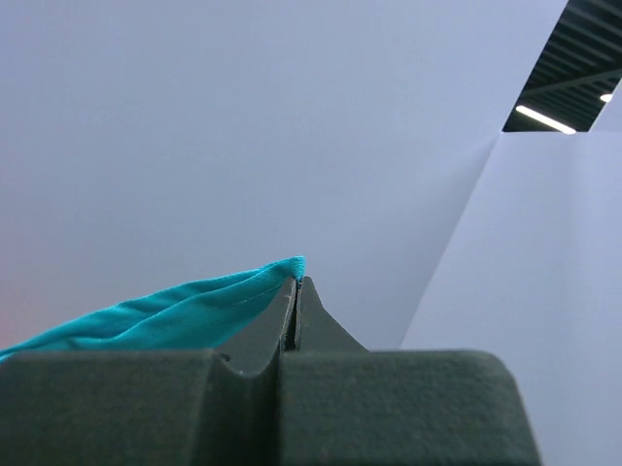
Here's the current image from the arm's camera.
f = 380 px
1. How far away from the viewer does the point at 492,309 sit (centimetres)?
That's 57.1 cm.
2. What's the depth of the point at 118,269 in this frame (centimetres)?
Looks like 73.0 cm.
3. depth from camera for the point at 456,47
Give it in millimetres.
The point at 456,47 sits about 660 mm away.
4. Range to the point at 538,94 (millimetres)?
I'd estimate 2976 mm.
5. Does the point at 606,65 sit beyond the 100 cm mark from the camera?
yes
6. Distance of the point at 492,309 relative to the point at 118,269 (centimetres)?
Around 66.6 cm, point to point.
